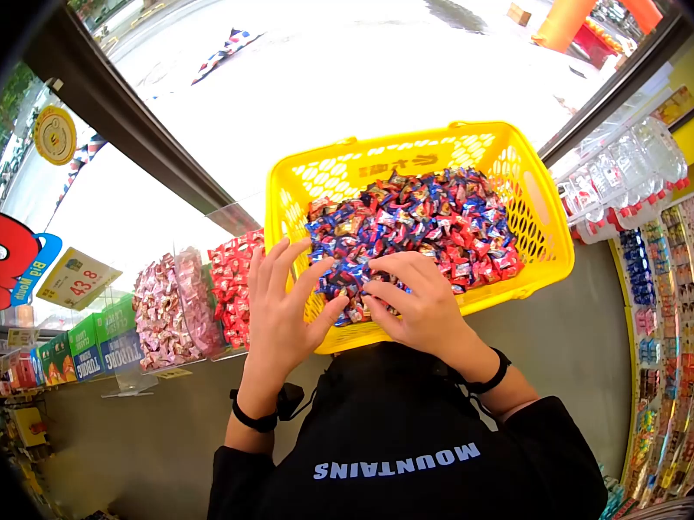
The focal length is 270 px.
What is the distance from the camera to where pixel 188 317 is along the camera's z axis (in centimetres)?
51.4

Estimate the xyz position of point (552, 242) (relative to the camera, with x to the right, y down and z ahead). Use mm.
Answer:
(364, -36, 368)

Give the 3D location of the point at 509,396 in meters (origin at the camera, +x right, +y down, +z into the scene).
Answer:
(0.242, 0.206, 0.307)

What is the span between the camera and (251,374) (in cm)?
28.4

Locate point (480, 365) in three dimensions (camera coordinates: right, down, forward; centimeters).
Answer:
(17.3, 13.8, 29.6)

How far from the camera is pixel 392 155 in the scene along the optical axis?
44.0 centimetres

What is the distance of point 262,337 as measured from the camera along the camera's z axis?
279mm

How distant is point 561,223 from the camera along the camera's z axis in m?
0.342

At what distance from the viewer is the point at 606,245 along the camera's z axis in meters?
1.648

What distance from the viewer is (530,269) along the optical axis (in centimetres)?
42.1

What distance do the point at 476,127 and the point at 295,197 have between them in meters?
0.353

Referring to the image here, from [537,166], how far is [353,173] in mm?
343

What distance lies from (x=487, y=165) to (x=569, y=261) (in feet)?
0.897

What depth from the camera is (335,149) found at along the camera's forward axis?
15.59 inches

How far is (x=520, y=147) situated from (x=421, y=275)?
34.9 cm

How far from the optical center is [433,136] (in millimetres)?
409
